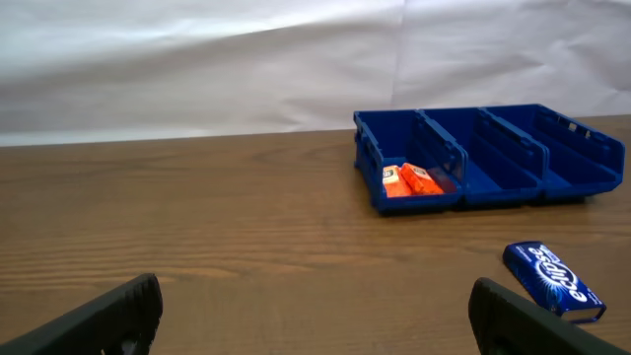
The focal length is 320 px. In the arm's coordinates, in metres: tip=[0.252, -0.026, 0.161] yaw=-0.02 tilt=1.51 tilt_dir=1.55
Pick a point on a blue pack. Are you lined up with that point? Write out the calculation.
Blue pack: at (552, 281)
Spot straight below the gripper: below the image
Error right in the image ≈ 0.199 m
Error up in the image ≈ 0.138 m
Image right, in the arm's axes = (cos(yaw), sin(yaw)) = (cos(-0.02), sin(-0.02)) = (1.000, -0.020)
Image up, in the arm's axes = (-sin(yaw), cos(yaw)) = (0.020, 1.000)
Move = error right * image right + error up * image up = 0.199 * (1.000, -0.020) + 0.138 * (0.020, 1.000) = (0.202, 0.134) m
Target = tip + move = (0.252, -0.026) + (0.202, 0.134) = (0.454, 0.108) m
Distance to move = sqrt(0.202^2 + 0.134^2) = 0.242 m
Lined up (within 0.02 m)? 0.242 >= 0.02, so no
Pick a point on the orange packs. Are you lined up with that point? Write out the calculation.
Orange packs: at (411, 181)
Spot straight below the gripper: below the image
Error right in the image ≈ 0.107 m
Error up in the image ≈ 0.278 m
Image right, in the arm's axes = (cos(yaw), sin(yaw)) = (cos(-0.02), sin(-0.02)) = (1.000, -0.020)
Image up, in the arm's axes = (-sin(yaw), cos(yaw)) = (0.020, 1.000)
Move = error right * image right + error up * image up = 0.107 * (1.000, -0.020) + 0.278 * (0.020, 1.000) = (0.113, 0.276) m
Target = tip + move = (0.252, -0.026) + (0.113, 0.276) = (0.365, 0.250) m
Distance to move = sqrt(0.113^2 + 0.276^2) = 0.298 m
Lined up (within 0.02 m)? 0.298 >= 0.02, so no
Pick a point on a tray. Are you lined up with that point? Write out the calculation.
Tray: at (493, 173)
Spot straight below the gripper: below the image
Error right in the image ≈ 0.236 m
Error up in the image ≈ 0.340 m
Image right, in the arm's axes = (cos(yaw), sin(yaw)) = (cos(-0.02), sin(-0.02)) = (1.000, -0.020)
Image up, in the arm's axes = (-sin(yaw), cos(yaw)) = (0.020, 1.000)
Move = error right * image right + error up * image up = 0.236 * (1.000, -0.020) + 0.340 * (0.020, 1.000) = (0.243, 0.335) m
Target = tip + move = (0.252, -0.026) + (0.243, 0.335) = (0.495, 0.309) m
Distance to move = sqrt(0.243^2 + 0.335^2) = 0.414 m
Lined up (within 0.02 m)? 0.414 >= 0.02, so no
